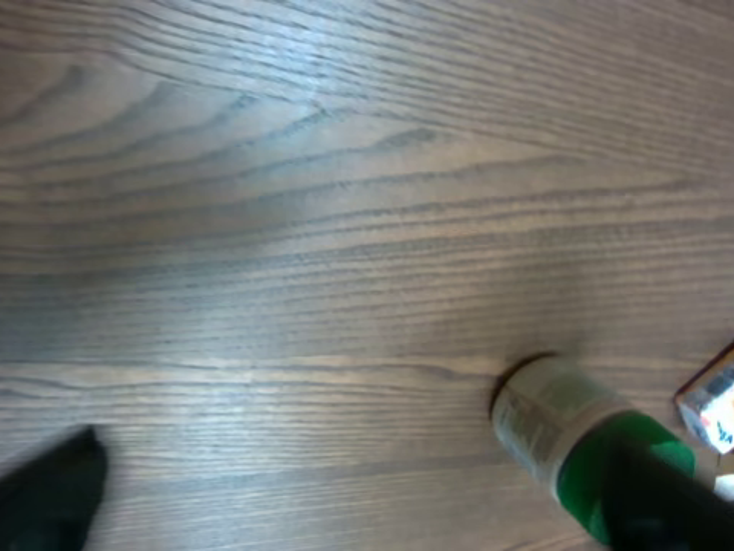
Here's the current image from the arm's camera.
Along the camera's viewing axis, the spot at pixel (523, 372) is 12.2 inches out.
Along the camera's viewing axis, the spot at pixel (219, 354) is 9.1 inches out.
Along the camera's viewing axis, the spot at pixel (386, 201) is 9.3 inches out.
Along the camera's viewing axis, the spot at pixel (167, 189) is 7.7 inches out.
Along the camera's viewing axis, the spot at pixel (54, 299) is 7.6 inches out.
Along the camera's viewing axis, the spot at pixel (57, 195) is 7.1 inches out.
